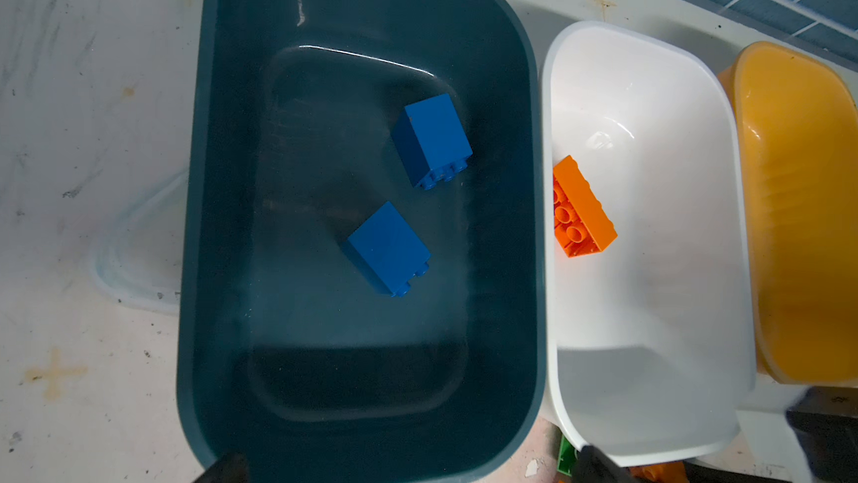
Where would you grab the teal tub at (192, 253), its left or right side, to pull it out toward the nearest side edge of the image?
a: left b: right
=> a
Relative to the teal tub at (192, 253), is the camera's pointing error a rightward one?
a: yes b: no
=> a
